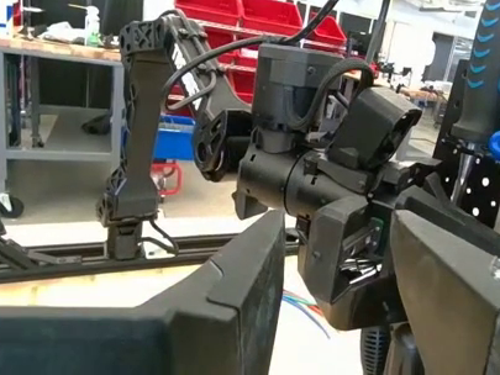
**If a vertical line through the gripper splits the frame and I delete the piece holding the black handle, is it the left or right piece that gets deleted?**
right

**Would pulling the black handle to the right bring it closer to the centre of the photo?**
no

